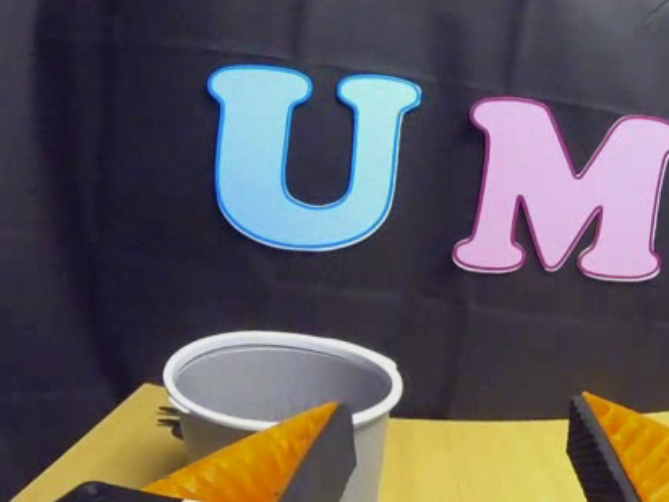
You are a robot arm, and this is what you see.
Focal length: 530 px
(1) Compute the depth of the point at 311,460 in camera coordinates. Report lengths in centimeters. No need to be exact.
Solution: About 11 cm
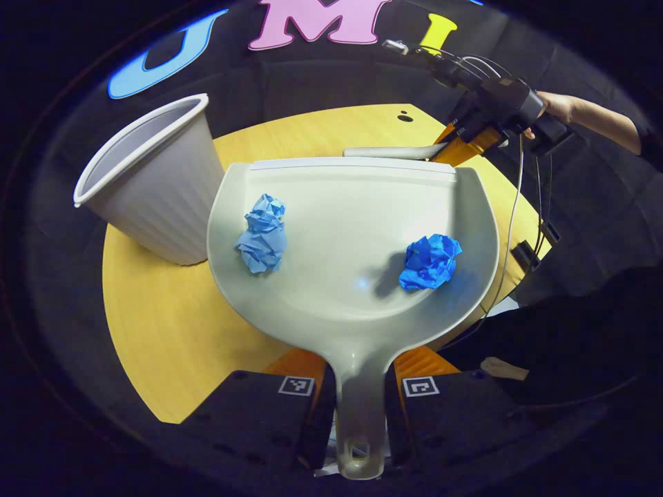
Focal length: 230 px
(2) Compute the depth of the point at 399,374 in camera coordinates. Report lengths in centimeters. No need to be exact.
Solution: About 8 cm
